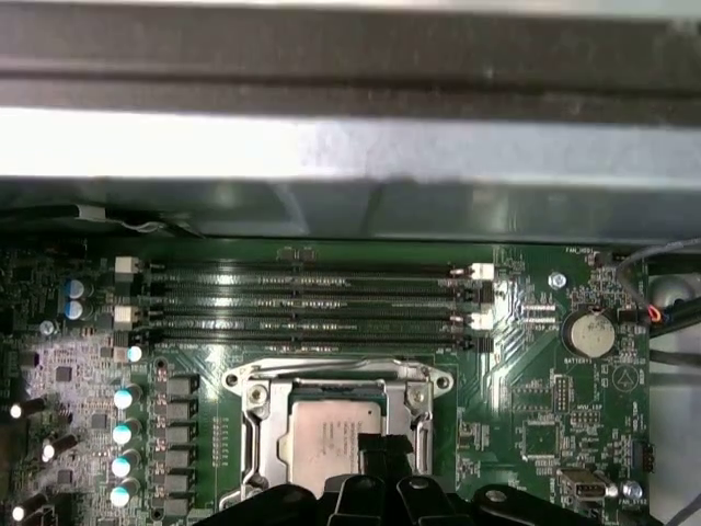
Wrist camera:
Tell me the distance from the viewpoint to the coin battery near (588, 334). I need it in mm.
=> 191 millimetres
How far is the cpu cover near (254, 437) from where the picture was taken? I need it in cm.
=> 18.7 centimetres
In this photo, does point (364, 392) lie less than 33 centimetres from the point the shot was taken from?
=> yes
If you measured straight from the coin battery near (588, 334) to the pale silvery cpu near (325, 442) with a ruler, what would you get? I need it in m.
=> 0.125 metres
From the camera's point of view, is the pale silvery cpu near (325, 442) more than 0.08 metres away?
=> yes
